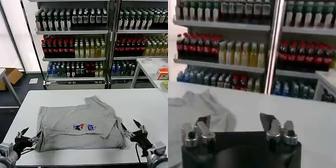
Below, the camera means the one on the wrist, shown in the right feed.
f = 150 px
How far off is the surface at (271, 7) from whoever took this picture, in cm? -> 127.6
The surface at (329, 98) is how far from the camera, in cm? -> 139.3
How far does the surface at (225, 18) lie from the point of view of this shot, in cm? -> 133.5
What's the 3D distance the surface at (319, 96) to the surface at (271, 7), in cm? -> 80.2
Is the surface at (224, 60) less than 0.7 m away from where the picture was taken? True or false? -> False.
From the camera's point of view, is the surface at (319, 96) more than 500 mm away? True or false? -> True.
